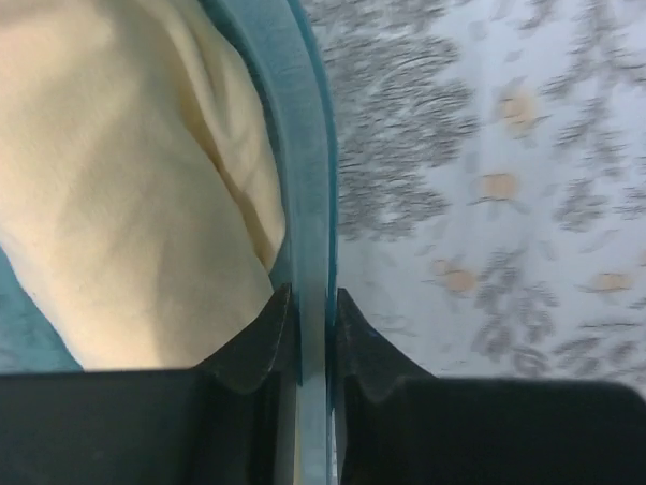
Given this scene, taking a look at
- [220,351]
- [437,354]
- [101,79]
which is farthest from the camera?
[437,354]

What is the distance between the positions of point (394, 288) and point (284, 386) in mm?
124

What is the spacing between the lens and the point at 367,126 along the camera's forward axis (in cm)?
15.8

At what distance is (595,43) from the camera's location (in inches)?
5.23

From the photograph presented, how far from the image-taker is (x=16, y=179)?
0.420ft

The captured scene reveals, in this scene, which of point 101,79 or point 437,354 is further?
point 437,354

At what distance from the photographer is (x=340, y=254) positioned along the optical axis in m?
0.191

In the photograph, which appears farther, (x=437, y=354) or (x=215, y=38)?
(x=437, y=354)

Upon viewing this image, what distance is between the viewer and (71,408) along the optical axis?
0.104 ft

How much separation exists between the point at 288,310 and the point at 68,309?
81mm

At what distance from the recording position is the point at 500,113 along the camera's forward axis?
0.487 feet

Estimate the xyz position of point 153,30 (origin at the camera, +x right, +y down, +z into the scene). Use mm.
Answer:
(-55, -69, 135)

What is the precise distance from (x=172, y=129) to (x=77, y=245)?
49 mm

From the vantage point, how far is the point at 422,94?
0.489 ft

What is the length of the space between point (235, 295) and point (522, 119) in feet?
0.395

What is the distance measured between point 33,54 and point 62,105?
1.6 centimetres

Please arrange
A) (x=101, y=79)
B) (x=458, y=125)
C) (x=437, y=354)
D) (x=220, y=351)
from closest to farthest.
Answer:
(x=220, y=351) → (x=101, y=79) → (x=458, y=125) → (x=437, y=354)

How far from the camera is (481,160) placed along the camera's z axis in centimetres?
15.8

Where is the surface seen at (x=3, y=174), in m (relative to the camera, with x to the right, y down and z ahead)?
(-0.098, -0.021, 0.127)

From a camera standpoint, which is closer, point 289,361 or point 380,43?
point 289,361

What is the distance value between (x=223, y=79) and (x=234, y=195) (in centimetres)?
4.1

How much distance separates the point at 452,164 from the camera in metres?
0.161

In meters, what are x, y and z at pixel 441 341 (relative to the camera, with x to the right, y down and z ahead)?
(0.059, 0.050, 0.210)
